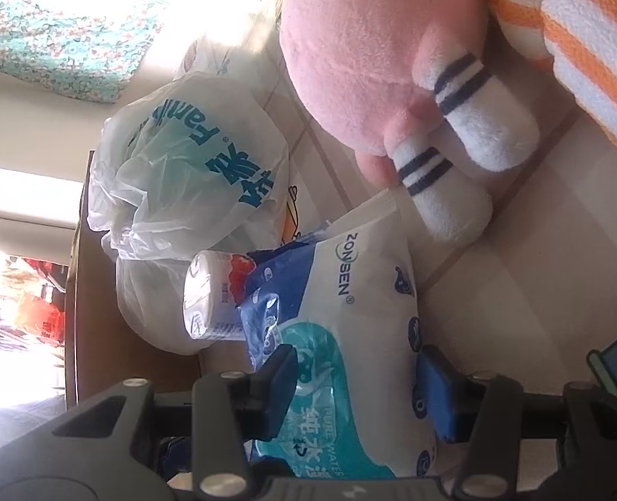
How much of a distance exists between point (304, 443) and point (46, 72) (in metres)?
2.188

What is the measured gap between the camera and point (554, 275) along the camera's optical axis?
129 millimetres

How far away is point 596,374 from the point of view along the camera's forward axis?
0.111 metres

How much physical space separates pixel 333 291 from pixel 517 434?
0.084m

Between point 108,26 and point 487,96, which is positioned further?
point 108,26

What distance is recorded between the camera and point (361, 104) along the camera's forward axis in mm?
148

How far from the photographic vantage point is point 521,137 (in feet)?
0.381

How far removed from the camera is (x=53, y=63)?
1.678 m

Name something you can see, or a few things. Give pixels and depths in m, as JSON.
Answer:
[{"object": "rolled orange-striped towel", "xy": [614, 50], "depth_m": 0.076}]

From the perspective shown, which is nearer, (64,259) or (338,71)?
(338,71)

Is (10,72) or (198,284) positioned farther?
(10,72)

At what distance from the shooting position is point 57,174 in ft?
5.208

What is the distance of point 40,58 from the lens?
1.635m

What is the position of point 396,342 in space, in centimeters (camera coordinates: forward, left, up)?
(13.5, -2.7, -2.9)

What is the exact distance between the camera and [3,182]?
149.3 cm

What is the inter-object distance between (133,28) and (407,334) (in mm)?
2028

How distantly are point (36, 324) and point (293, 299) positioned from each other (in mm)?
2434

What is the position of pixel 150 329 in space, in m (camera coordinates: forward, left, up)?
(0.327, 0.123, -0.061)
